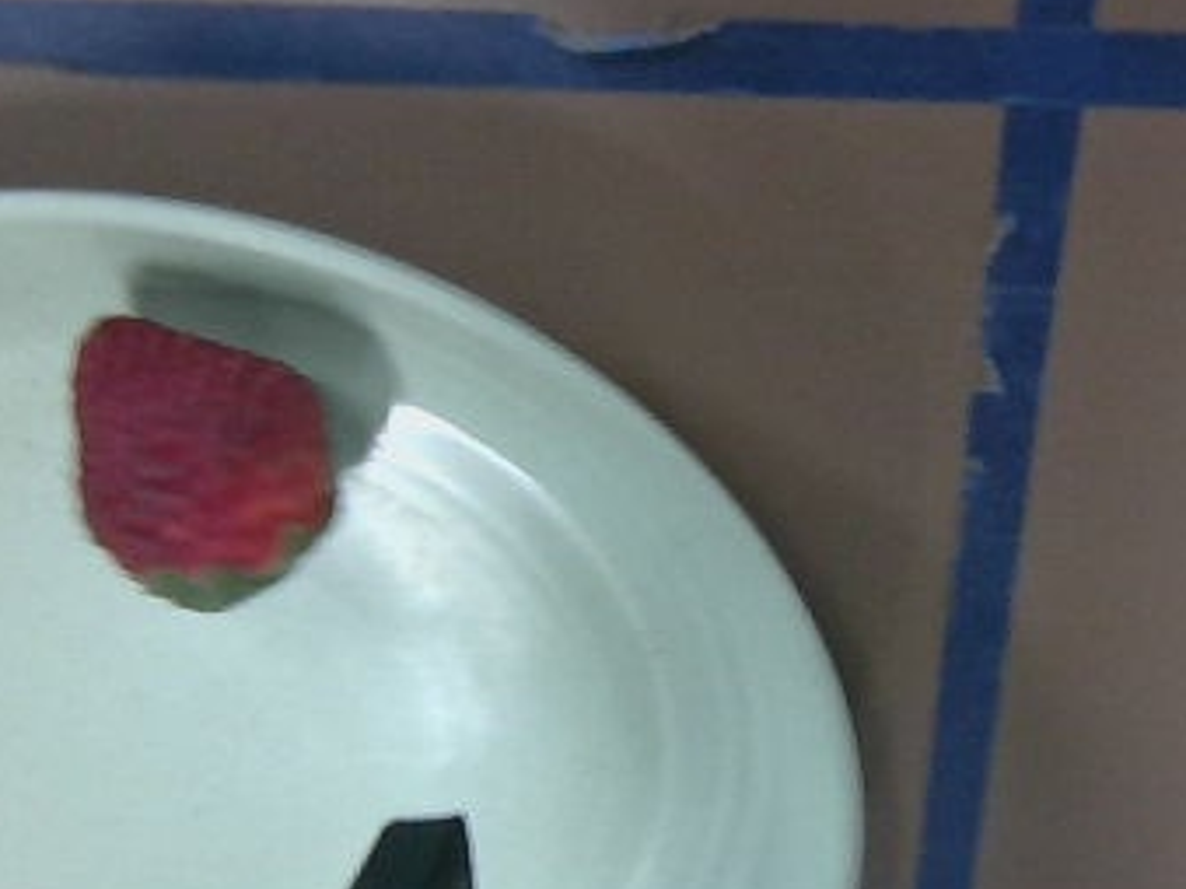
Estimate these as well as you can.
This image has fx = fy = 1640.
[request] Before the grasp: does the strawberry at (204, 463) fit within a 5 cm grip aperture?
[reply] Yes.
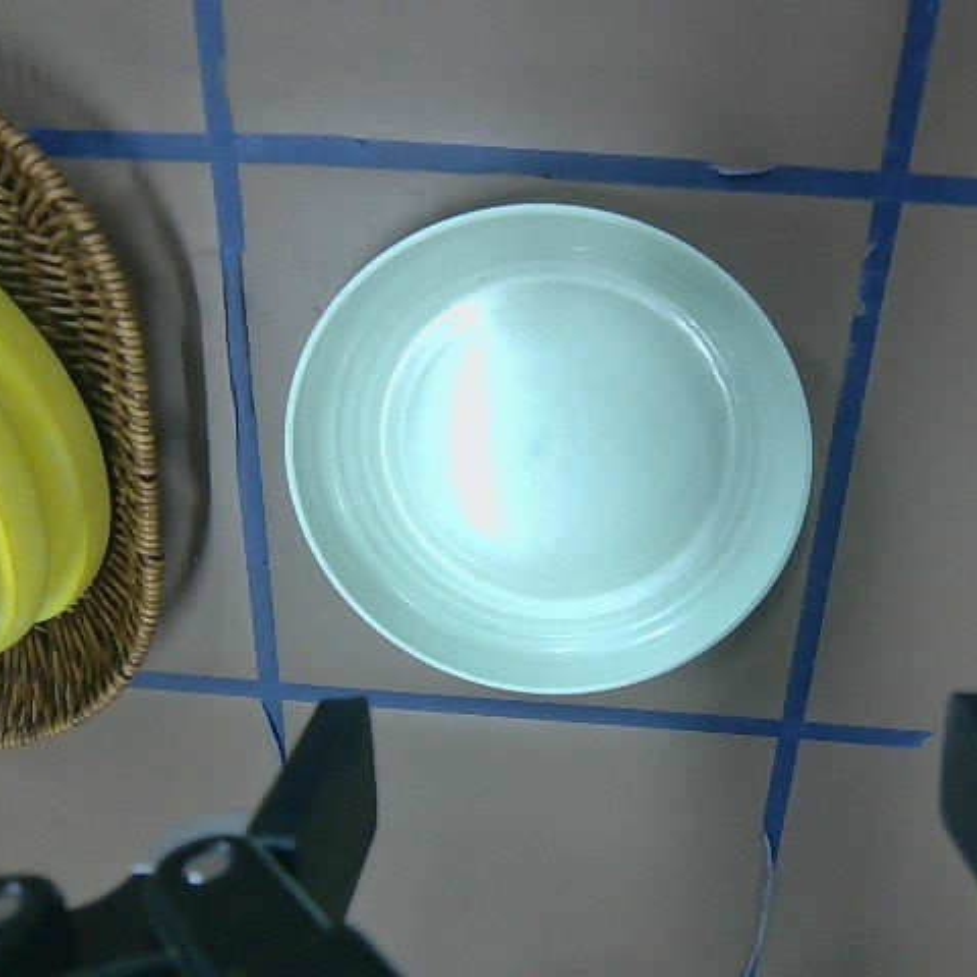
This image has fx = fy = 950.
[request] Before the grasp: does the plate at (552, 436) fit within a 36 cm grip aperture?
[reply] Yes.
